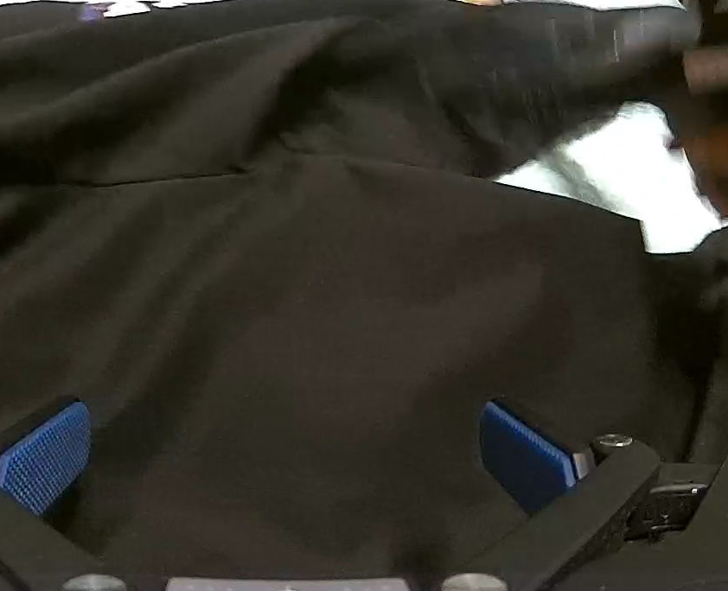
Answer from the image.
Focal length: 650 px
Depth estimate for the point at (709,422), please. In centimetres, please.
26.5 centimetres
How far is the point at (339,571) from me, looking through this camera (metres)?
0.177 metres
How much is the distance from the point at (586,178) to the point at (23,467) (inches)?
14.3 inches
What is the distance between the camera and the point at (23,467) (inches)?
4.2 inches
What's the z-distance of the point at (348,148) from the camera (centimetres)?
27.4 centimetres
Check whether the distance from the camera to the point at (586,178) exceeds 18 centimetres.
yes
